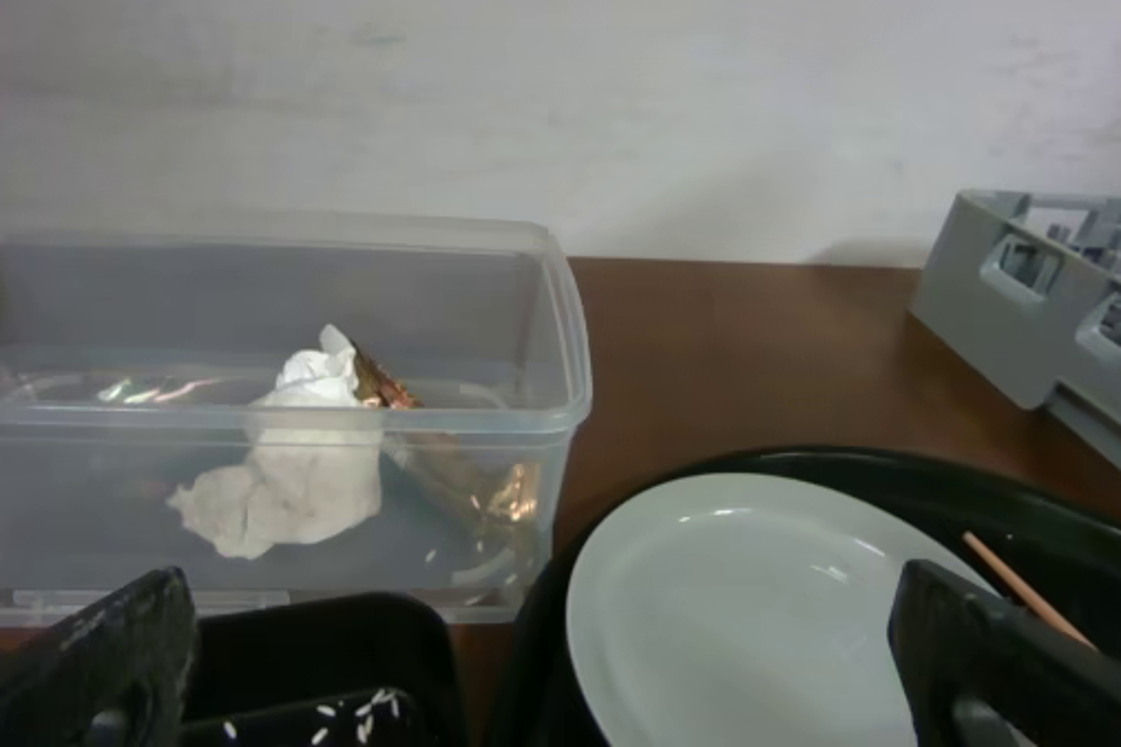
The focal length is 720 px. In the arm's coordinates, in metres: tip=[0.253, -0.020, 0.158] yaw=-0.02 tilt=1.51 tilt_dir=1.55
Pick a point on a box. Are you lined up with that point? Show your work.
Box: at (49, 407)
Where the gripper would land if lowered straight down: below the picture
Gap right in the picture ≈ -0.155 m
Gap up in the picture ≈ 0.122 m
Picture right, in the arm's axes = (cos(yaw), sin(yaw)) = (cos(-0.02), sin(-0.02)) = (1.000, -0.020)
Picture up, in the arm's axes = (-sin(yaw), cos(yaw)) = (0.020, 1.000)
Move = gap right × picture right + gap up × picture up = -0.155 × (1.000, -0.020) + 0.122 × (0.020, 1.000) = (-0.153, 0.125) m
Target = tip + move = (0.253, -0.020) + (-0.153, 0.125) = (0.100, 0.105) m
Length of the move = √((-0.153)² + 0.125²) = 0.198 m
Lined up (within 0.02 m)? 0.198 ≥ 0.02, so no
